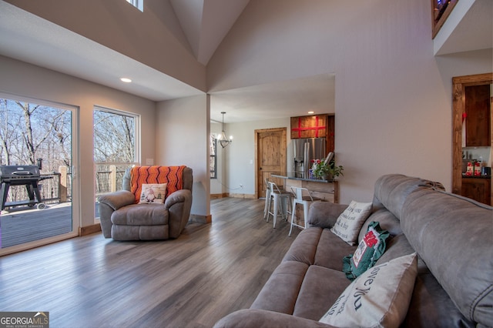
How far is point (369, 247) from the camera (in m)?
1.30
